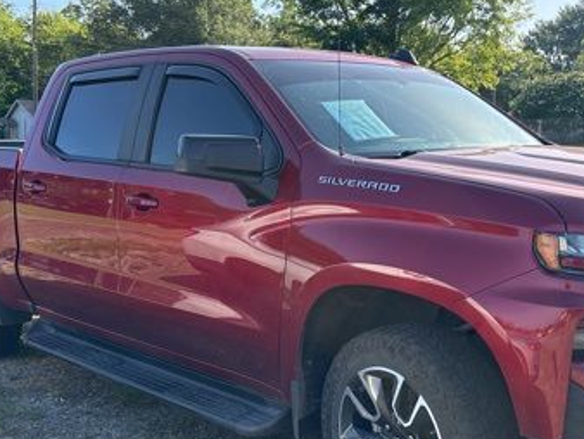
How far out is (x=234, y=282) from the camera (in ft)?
11.9

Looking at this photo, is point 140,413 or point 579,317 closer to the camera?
point 579,317

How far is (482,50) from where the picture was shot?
37847 millimetres

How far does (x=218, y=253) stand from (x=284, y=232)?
0.44 meters

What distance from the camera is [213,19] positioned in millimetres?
40110

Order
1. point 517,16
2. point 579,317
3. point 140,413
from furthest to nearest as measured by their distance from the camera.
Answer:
point 517,16, point 140,413, point 579,317

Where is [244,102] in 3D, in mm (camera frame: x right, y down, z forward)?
(-217, -536, 3813)

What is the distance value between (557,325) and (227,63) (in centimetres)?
214

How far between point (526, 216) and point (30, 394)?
370 centimetres

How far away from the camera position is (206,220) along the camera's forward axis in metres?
3.75

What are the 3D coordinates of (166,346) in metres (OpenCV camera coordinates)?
(-0.64, 0.65, 4.16)

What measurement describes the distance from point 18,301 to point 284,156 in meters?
2.72

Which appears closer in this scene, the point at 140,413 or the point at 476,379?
the point at 476,379

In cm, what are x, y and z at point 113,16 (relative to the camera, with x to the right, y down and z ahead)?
(-890, -1010, 4182)

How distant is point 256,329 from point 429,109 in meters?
1.48

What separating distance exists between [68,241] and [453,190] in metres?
2.61

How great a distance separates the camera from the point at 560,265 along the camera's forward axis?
2.57m

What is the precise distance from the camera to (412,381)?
2.94 metres

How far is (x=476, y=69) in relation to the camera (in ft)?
126

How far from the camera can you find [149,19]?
41.1 meters

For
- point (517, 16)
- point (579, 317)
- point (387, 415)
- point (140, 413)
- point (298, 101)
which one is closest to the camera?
point (579, 317)

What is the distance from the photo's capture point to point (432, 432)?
2976mm

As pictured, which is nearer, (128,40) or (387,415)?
(387,415)
